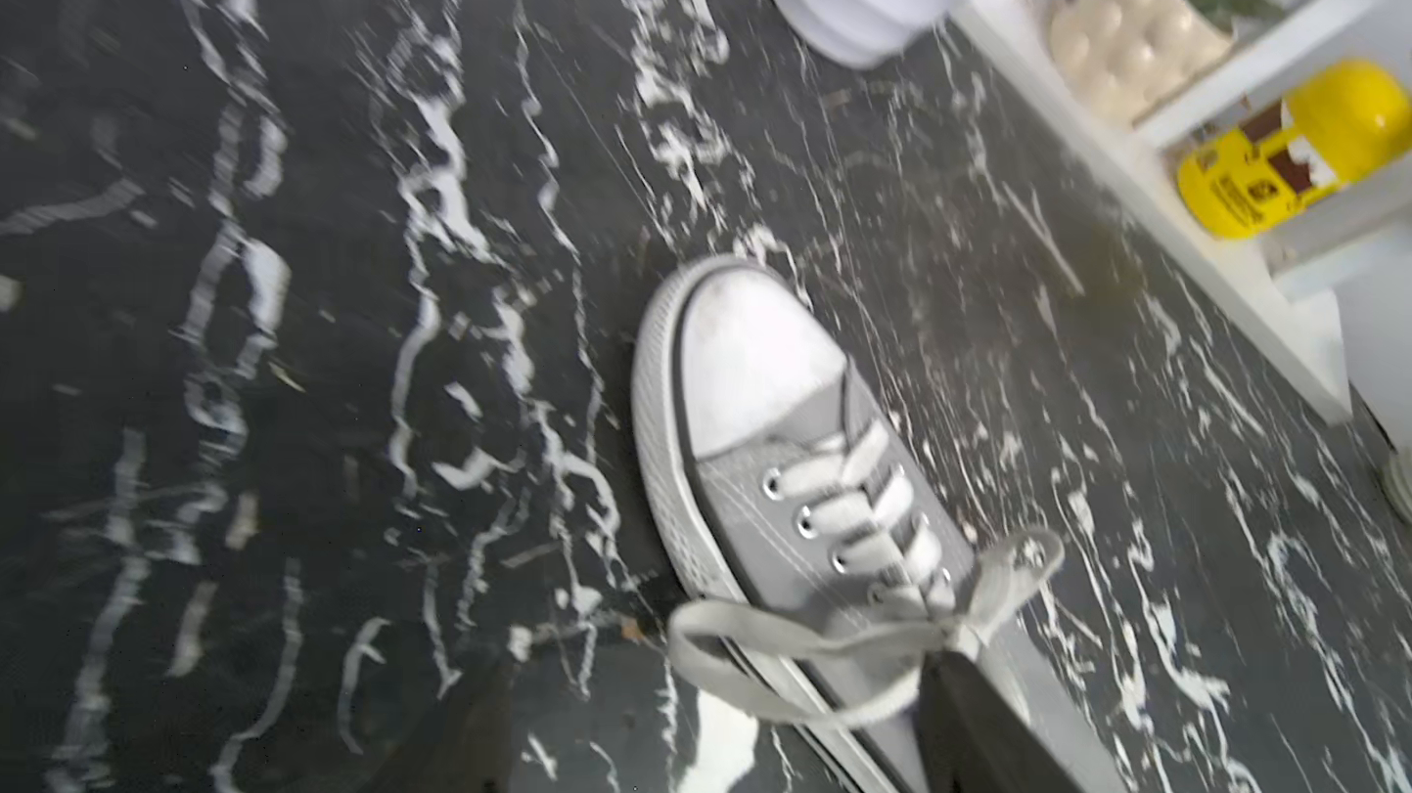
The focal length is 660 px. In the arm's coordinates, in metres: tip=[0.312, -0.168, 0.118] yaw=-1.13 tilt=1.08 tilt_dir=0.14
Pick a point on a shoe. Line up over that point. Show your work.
Shoe: at (835, 576)
Going straight down, the gripper lands at: (536, 705)
Offset right in the image ~ 0.074 m
Offset up in the image ~ 0.031 m
Image right, in the arm's axes = (cos(yaw), sin(yaw)) = (cos(-1.13), sin(-1.13)) = (0.427, -0.904)
Image up, in the arm's axes = (-sin(yaw), cos(yaw)) = (0.904, 0.427)
Move = offset right * image right + offset up * image up = 0.074 * (0.427, -0.904) + 0.031 * (0.904, 0.427) = (0.060, -0.054) m
Target = tip + move = (0.312, -0.168) + (0.060, -0.054) = (0.372, -0.222) m
Distance to move = sqrt(0.060**2 + (-0.054)**2) = 0.081 m
Lined up already (within 0.02 m)? 0.081 >= 0.02, so no
